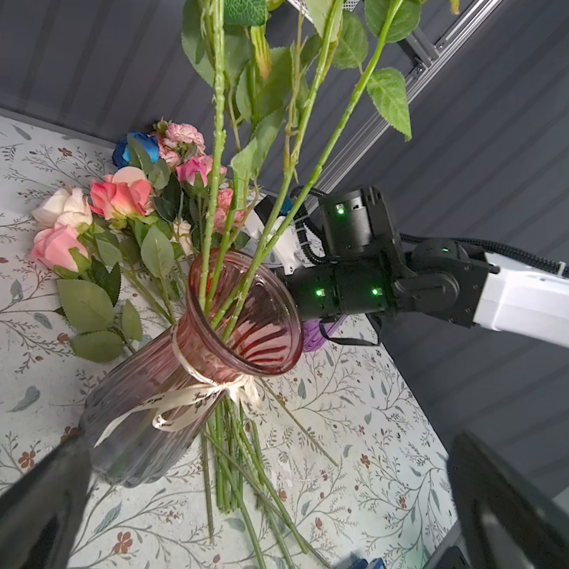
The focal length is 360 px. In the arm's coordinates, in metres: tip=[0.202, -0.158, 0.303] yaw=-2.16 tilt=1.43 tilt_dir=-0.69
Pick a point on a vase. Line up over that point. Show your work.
Vase: pixel (137, 452)
Going straight down, the gripper lands: below the picture
Gap right in the picture ≈ 0.034 m
Gap up in the picture ≈ 0.099 m
Picture right, in the arm's axes = (cos(yaw), sin(yaw)) = (cos(-2.16), sin(-2.16)) = (-0.556, -0.831)
Picture up, in the arm's axes = (-sin(yaw), cos(yaw)) = (0.831, -0.556)
Move = gap right × picture right + gap up × picture up = 0.034 × (-0.556, -0.831) + 0.099 × (0.831, -0.556) = (0.063, -0.083) m
Goal = tip + move = (0.202, -0.158) + (0.063, -0.083) = (0.265, -0.241) m
Distance to move = √(0.063² + (-0.083)²) = 0.104 m
Lined up to begin with (within 0.02 m)? 0.104 ≥ 0.02, so no
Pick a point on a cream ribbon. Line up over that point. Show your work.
Cream ribbon: pixel (195, 391)
Going straight down, the gripper lands: below the picture
Gap right in the picture ≈ 0.037 m
Gap up in the picture ≈ 0.104 m
Picture right, in the arm's axes = (cos(yaw), sin(yaw)) = (cos(-2.16), sin(-2.16)) = (-0.556, -0.831)
Picture up, in the arm's axes = (-sin(yaw), cos(yaw)) = (0.831, -0.556)
Move = gap right × picture right + gap up × picture up = 0.037 × (-0.556, -0.831) + 0.104 × (0.831, -0.556) = (0.066, -0.089) m
Goal = tip + move = (0.202, -0.158) + (0.066, -0.089) = (0.268, -0.247) m
Distance to move = √(0.066² + (-0.089)²) = 0.111 m
Lined up to begin with (within 0.02 m)? 0.111 ≥ 0.02, so no
